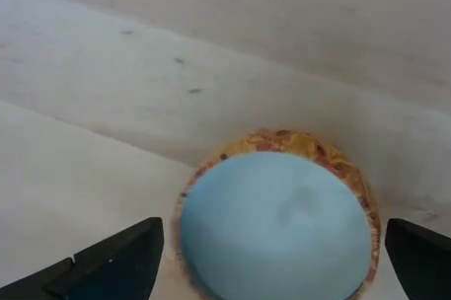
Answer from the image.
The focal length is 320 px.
Tell me the sideways distance I'd have to cover to line up with the small round orange-patterned bowl at 255,248.
Answer:
About 0.8 cm left, I think.
